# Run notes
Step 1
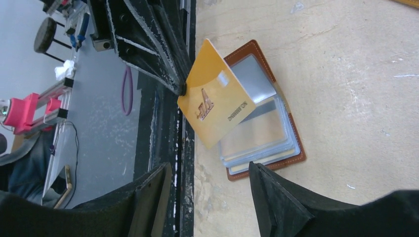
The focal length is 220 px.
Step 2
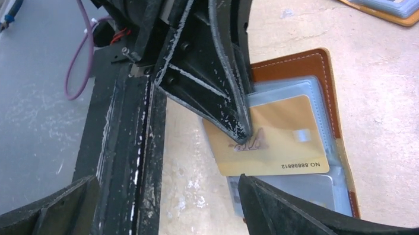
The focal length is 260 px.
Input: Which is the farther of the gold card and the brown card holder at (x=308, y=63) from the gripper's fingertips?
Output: The brown card holder.
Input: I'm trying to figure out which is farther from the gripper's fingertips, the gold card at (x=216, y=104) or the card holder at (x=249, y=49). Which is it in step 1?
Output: The card holder.
